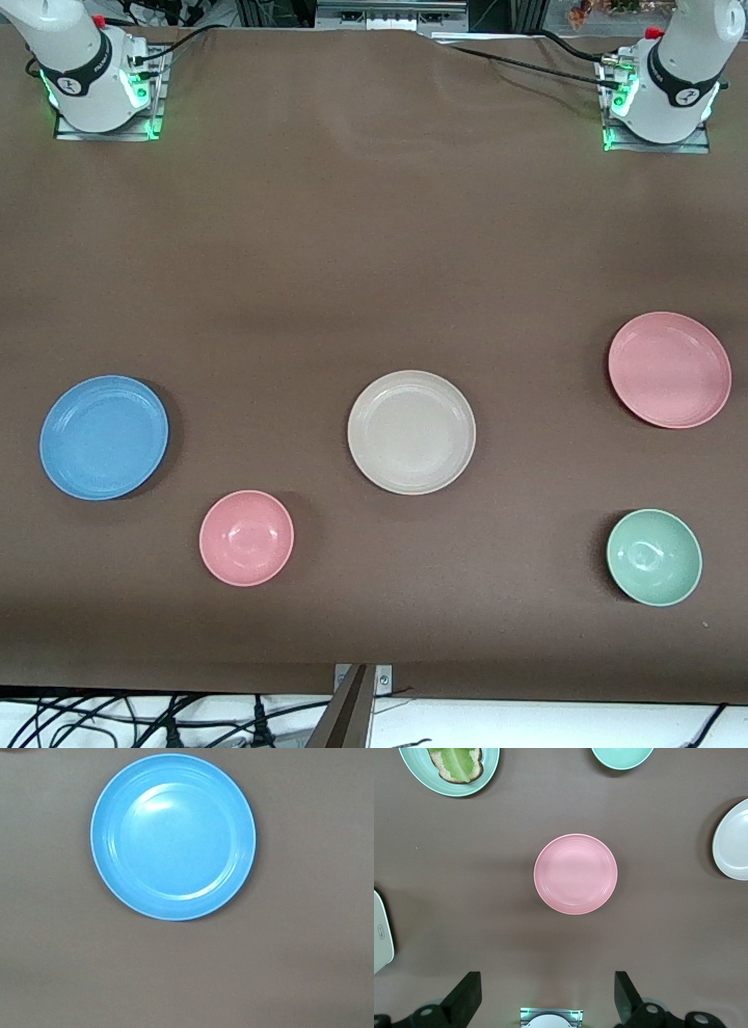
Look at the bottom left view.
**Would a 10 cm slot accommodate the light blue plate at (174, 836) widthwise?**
No

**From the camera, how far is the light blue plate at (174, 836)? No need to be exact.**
21 in

